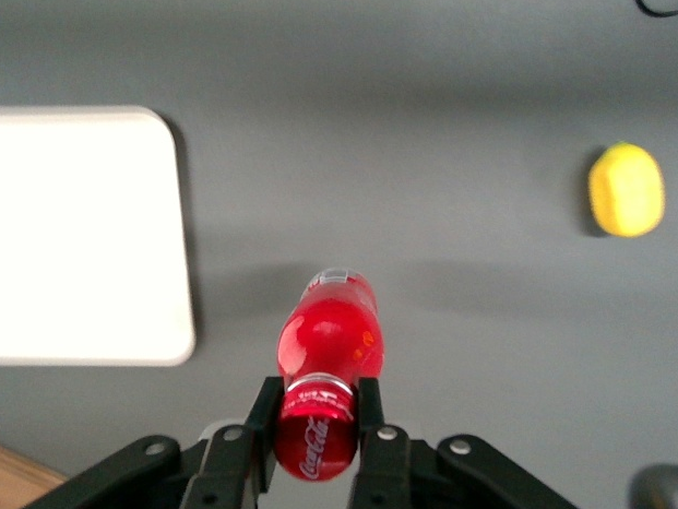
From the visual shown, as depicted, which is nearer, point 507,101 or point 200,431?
point 507,101

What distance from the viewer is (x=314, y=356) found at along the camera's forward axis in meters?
0.159

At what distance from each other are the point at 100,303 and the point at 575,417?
0.537 m

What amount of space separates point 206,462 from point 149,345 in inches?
15.94

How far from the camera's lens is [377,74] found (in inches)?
15.38

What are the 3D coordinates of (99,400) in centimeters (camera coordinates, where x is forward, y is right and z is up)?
(47.7, -27.3, -16.7)

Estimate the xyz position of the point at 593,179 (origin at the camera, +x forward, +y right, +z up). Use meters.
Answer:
(0.395, 0.241, 0.071)

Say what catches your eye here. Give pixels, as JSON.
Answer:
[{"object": "bottle", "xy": [325, 367]}]

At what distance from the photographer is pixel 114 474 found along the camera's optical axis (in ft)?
0.305

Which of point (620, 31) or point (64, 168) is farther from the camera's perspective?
point (64, 168)

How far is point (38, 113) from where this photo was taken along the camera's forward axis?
0.406 meters

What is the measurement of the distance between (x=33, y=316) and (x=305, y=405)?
46.1 centimetres

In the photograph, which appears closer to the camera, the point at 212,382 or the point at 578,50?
the point at 578,50

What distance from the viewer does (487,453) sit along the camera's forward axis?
98 mm

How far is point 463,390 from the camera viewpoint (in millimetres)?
461

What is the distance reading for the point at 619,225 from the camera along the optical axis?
37.9 centimetres

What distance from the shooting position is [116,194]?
421 millimetres

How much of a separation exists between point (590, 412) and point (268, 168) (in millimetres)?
439
